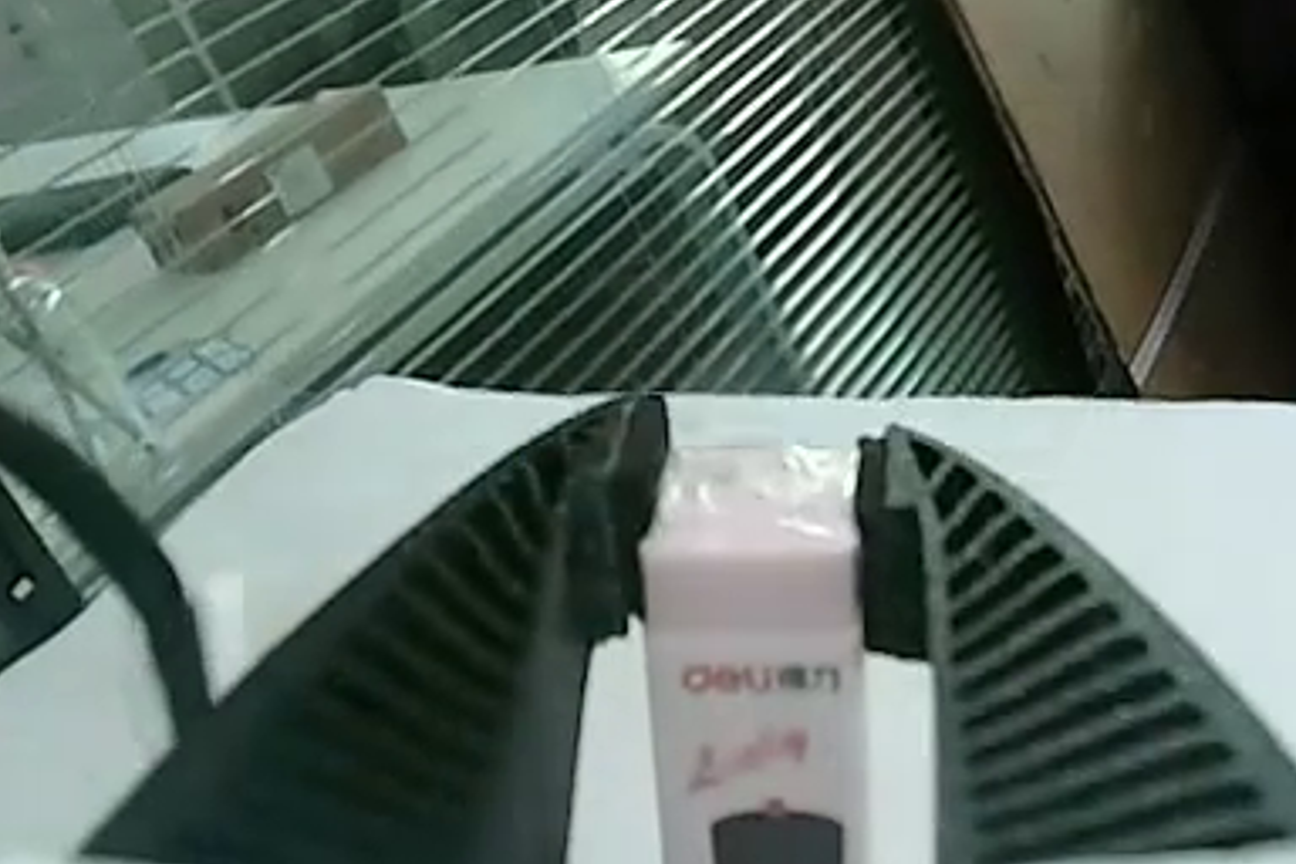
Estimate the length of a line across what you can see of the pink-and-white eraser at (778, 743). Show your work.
Actual span: about 1.8 cm
Endpoints: (657, 750), (866, 738)
Span in pixels = sqrt((866 - 657)^2 + (750 - 738)^2) = 209 px
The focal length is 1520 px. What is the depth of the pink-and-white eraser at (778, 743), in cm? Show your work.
Distance = focal length * actual span / span in pixels = 1520 * 1.8 / 209 = 13.1 cm
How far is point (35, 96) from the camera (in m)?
0.788
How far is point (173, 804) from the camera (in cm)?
8.2
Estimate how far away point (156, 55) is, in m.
0.839
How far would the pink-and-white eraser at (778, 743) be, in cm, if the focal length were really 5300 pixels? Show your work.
Distance = focal length * actual span / span in pixels = 5300 * 1.8 / 209 = 45.6 cm
